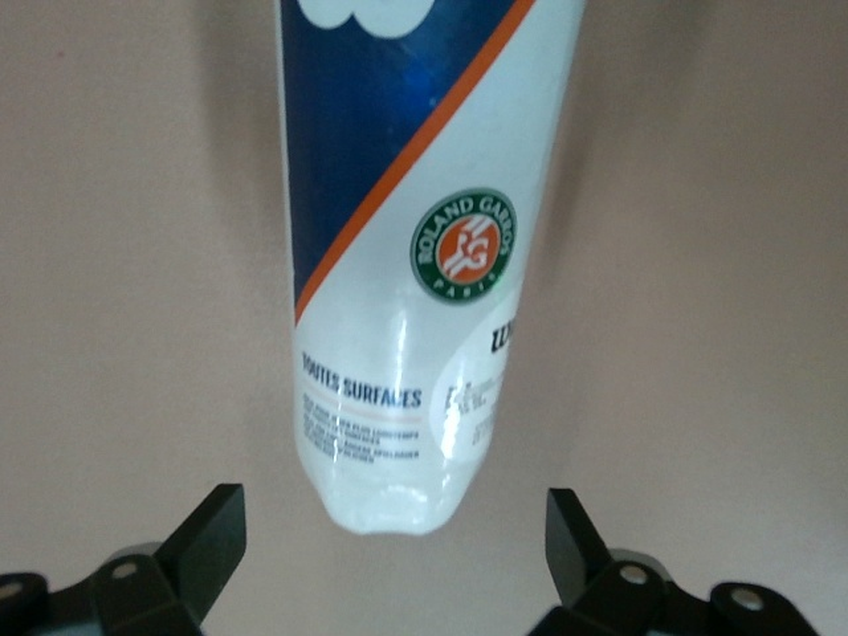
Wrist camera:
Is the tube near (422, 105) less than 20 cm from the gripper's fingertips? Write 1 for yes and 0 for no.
1
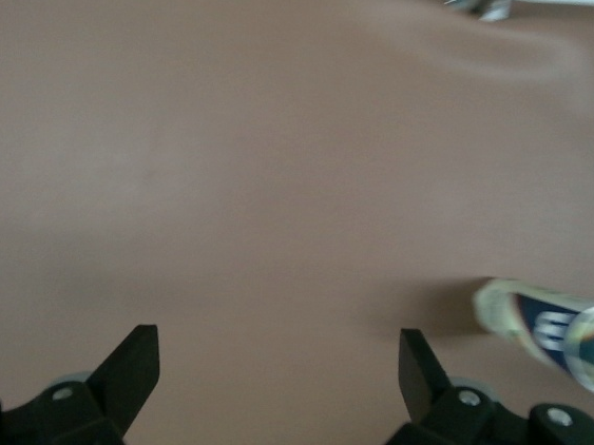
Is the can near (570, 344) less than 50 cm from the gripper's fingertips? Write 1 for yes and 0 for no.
1
